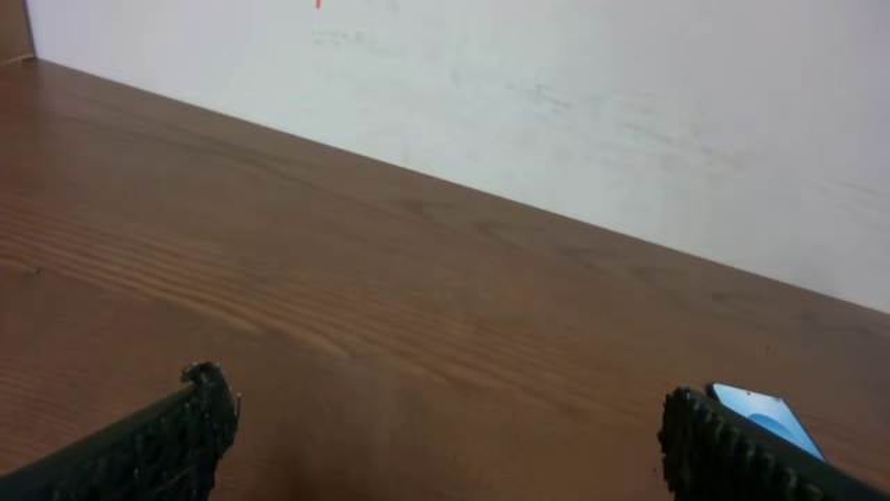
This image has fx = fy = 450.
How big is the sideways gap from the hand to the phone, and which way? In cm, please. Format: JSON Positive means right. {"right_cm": 26.7}
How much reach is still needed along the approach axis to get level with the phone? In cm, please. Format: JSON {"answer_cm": 21.3}
